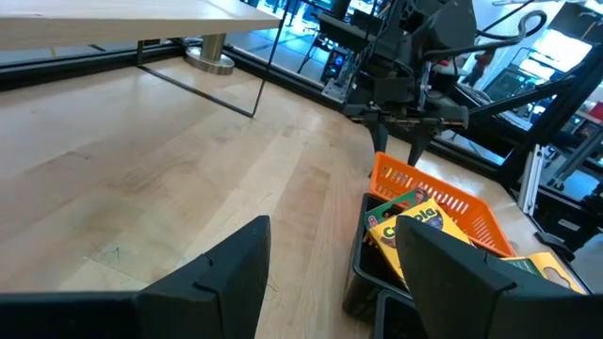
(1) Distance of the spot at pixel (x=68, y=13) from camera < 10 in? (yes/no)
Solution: Yes.
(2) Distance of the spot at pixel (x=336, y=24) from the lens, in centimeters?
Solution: 101.6 cm.
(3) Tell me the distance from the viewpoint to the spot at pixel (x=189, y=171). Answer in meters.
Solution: 0.311 m.
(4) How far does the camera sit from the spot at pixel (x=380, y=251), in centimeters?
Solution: 26.0 cm.
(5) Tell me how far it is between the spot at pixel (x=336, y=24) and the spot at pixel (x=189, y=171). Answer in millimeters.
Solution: 890 mm.
